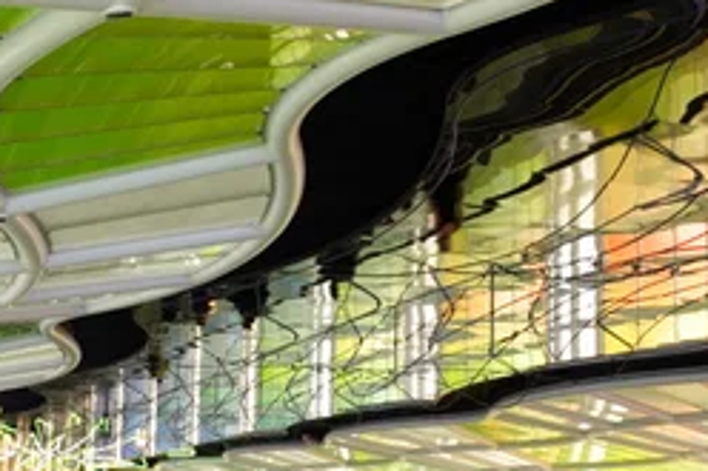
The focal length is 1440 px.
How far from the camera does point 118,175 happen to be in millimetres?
11730

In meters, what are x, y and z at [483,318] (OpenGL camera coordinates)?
(2.40, -1.54, -26.71)

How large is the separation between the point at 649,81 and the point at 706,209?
534 centimetres

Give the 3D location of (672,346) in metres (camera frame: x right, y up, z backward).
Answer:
(5.06, -1.78, -22.99)

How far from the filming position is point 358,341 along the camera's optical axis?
107 feet

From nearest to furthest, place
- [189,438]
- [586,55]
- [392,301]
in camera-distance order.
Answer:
[586,55] < [392,301] < [189,438]

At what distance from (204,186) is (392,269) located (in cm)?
1255

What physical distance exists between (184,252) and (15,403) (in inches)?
1667

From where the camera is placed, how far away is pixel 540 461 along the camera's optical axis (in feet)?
107

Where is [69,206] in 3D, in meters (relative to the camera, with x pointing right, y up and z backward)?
(-2.63, 0.26, -13.29)

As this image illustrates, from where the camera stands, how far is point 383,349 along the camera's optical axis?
3260 centimetres

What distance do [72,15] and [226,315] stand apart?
25725 mm

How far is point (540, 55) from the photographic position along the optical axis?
1497cm

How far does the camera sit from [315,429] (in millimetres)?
36329

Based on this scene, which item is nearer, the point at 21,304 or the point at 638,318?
the point at 21,304

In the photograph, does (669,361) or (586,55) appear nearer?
(586,55)

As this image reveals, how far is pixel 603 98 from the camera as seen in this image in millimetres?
15893

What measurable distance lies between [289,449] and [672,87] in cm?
2461

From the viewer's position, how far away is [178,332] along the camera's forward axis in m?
36.7

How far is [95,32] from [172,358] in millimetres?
32983

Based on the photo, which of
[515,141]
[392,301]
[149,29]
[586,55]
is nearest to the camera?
[149,29]

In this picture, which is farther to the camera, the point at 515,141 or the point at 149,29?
the point at 515,141

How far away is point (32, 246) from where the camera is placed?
1383cm
